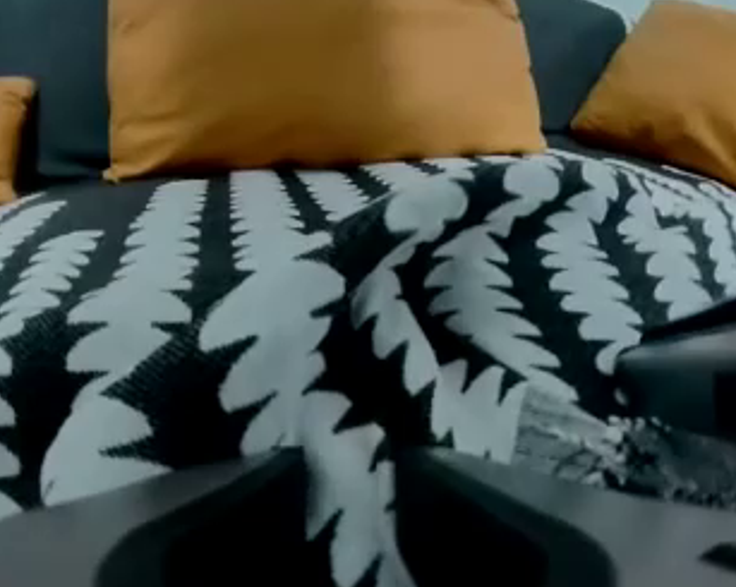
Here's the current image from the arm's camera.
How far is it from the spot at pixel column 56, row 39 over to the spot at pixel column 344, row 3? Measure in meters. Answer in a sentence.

The distance from the spot at pixel column 56, row 39 to the spot at pixel column 344, row 3 is 0.388 m.

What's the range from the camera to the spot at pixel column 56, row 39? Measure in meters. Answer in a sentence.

The distance from the camera to the spot at pixel column 56, row 39 is 0.314 m.

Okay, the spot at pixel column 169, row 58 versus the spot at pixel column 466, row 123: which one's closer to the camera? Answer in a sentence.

Between the spot at pixel column 169, row 58 and the spot at pixel column 466, row 123, the one closer to the camera is the spot at pixel column 169, row 58.

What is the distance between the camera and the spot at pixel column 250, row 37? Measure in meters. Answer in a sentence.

Relative to the camera, the spot at pixel column 250, row 37 sits at a depth of 0.290 m.

